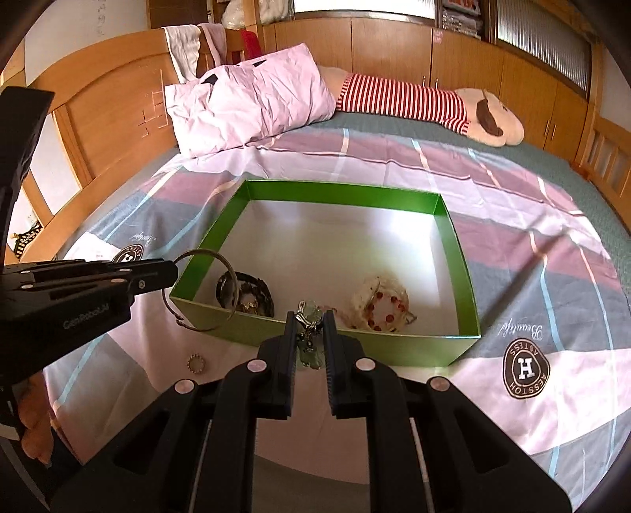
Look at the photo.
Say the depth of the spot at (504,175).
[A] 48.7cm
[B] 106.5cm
[A]
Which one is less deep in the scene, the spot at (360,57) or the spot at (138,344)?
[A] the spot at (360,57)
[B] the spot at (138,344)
[B]
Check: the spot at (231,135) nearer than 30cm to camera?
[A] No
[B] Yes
[A]
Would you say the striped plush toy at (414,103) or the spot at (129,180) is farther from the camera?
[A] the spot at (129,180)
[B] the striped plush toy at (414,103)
[B]
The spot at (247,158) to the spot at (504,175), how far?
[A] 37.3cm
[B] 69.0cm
[B]
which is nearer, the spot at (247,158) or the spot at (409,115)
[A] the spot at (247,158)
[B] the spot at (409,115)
[A]
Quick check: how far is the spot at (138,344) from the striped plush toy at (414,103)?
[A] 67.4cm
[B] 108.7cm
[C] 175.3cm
[B]
